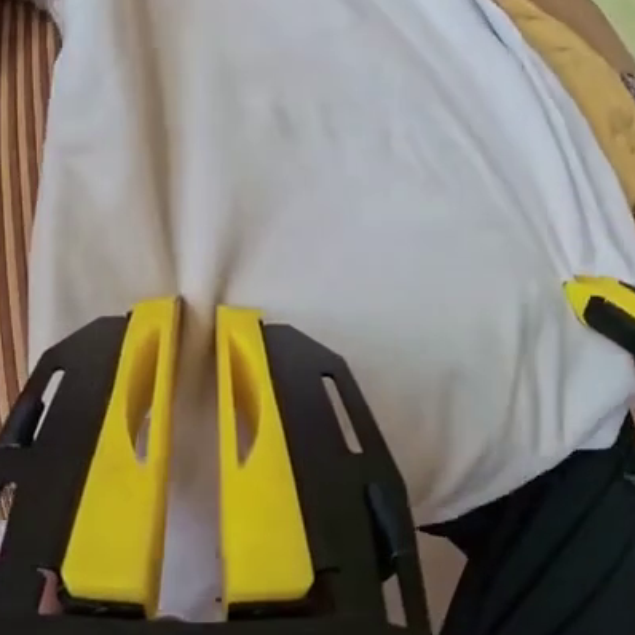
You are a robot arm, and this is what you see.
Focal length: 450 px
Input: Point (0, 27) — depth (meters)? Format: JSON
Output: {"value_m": 0.197}
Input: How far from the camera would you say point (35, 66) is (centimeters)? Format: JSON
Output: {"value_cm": 20.5}
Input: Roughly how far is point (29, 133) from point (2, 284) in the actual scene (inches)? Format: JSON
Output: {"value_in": 3.5}
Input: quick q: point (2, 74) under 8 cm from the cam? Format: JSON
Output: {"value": false}
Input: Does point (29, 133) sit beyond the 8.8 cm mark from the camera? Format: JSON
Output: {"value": true}
